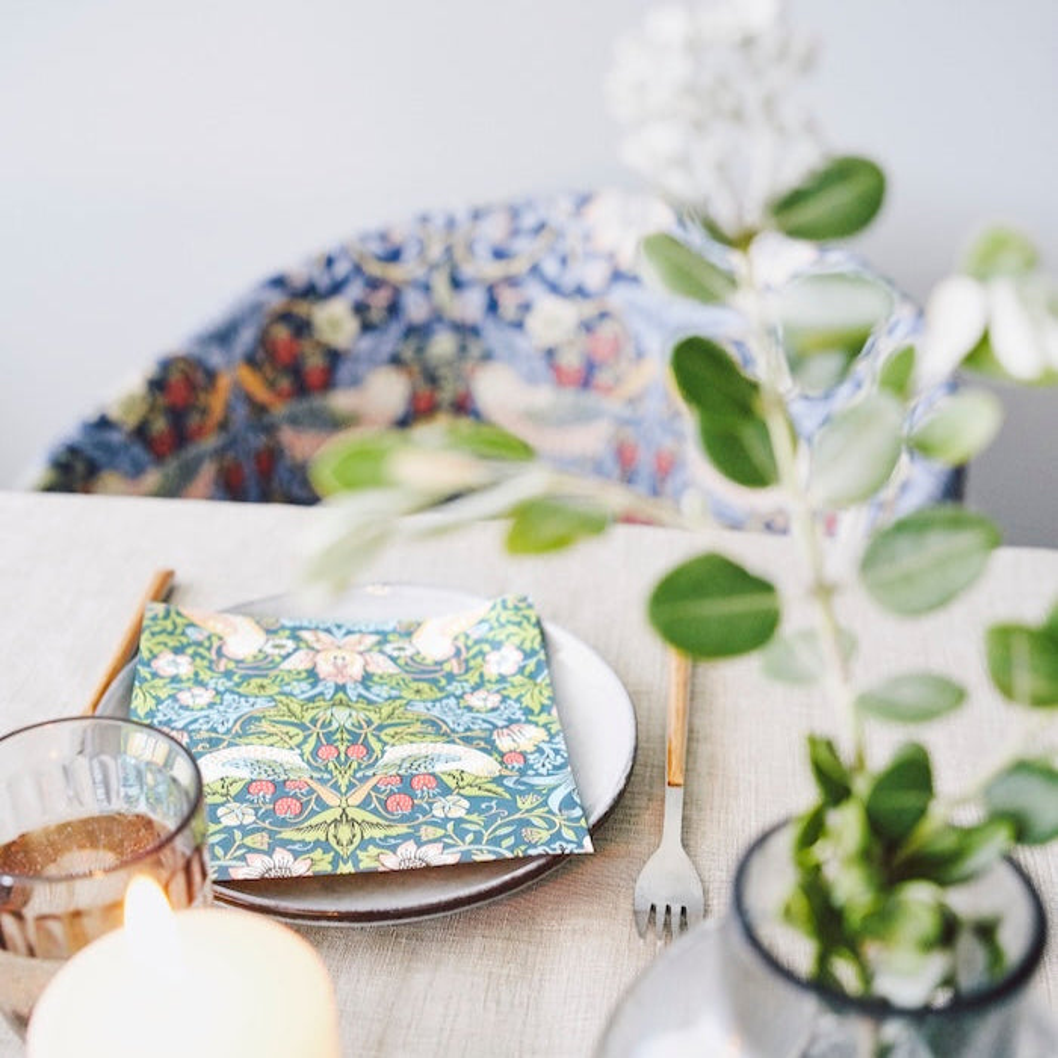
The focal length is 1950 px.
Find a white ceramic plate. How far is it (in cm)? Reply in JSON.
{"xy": [448, 884], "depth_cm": 69.6}
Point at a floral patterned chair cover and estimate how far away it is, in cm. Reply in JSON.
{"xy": [445, 349], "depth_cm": 131.6}
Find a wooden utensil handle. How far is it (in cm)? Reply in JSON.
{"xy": [130, 637], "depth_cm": 81.4}
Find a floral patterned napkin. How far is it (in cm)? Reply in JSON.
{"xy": [363, 736], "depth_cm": 76.6}
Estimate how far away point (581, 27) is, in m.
1.42
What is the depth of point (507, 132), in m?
1.48
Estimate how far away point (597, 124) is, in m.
1.46
